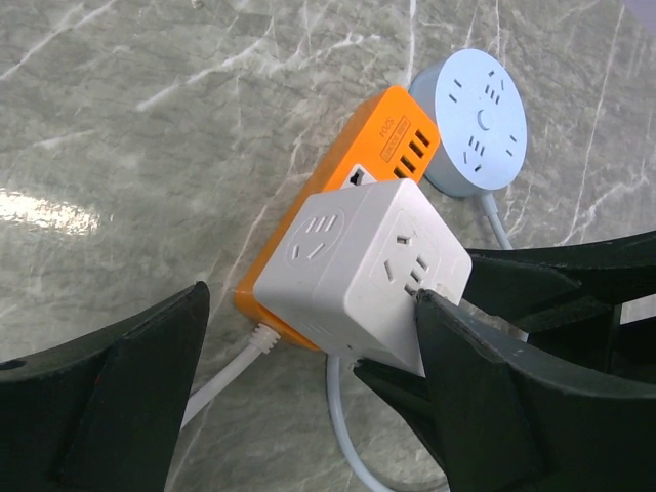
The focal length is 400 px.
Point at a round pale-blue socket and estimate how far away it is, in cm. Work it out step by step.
Pixel: (480, 109)
Edges: (457, 52), (484, 192)
Size in the image = sqrt((484 - 457)^2 + (192 - 52)^2) = 143 px
Actual size: about 9.7 cm
Distance from the camera = focal length * actual size / size in the image = 400 * 9.7 / 143 = 27.1 cm
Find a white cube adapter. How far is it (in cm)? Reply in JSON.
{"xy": [360, 273], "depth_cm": 13.4}
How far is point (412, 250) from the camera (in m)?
0.151
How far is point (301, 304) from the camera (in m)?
0.145
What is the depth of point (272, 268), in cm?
16.4
